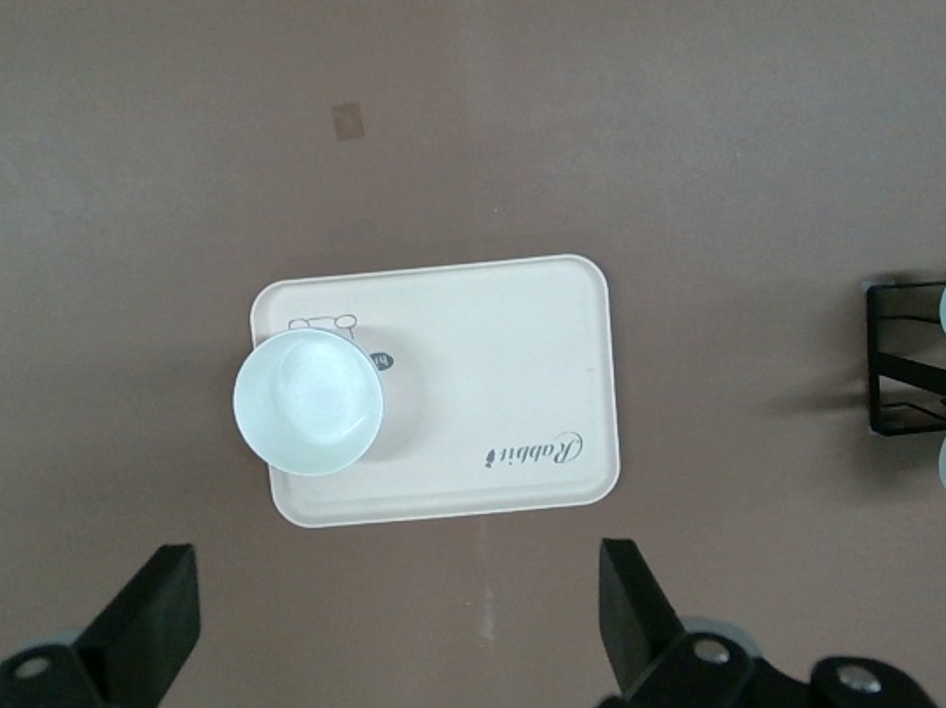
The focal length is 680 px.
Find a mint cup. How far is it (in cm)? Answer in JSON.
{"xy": [308, 399], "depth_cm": 57.8}
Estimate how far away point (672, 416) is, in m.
0.593
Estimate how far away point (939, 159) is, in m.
0.568
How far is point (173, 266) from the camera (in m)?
0.586
